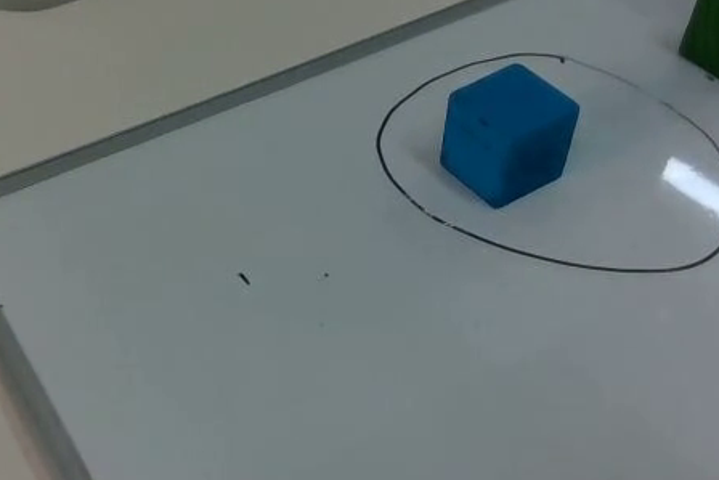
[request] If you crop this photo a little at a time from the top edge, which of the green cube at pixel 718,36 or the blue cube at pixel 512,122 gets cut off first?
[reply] the green cube
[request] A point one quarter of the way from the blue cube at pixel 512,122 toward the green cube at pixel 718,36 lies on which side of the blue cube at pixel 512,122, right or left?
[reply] right
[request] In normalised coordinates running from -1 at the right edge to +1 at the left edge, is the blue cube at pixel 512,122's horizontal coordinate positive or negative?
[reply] negative
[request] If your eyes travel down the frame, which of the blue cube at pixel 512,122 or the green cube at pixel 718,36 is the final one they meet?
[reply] the blue cube
